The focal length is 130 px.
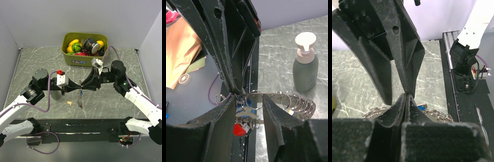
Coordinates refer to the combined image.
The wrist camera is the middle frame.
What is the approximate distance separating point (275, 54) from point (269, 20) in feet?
0.76

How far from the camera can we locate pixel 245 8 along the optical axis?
0.15 meters

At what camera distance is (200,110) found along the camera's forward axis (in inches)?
22.22

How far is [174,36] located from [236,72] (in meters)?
0.87

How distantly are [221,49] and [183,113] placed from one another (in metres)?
0.55

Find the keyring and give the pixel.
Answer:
(291, 101)

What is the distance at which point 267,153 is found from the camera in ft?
0.25

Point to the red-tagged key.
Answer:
(238, 130)

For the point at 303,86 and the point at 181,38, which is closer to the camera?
the point at 303,86

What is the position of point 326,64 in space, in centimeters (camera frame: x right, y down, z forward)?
(29.9, -6.3, 47.9)

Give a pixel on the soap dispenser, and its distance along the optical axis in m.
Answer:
(305,67), 0.356 m

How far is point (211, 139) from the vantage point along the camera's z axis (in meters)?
0.06

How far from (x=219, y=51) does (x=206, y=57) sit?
66.3 cm

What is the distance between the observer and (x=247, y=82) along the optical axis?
564mm

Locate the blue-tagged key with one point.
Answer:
[249,102]

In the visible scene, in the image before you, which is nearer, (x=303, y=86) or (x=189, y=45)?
(x=303, y=86)

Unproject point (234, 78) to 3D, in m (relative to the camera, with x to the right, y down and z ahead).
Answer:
(-0.013, -0.003, 0.140)

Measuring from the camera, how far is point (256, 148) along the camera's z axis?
40.9 cm

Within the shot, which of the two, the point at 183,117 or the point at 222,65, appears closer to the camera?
the point at 222,65

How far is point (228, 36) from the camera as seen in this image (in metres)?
0.15

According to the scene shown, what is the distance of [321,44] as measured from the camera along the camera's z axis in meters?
0.54
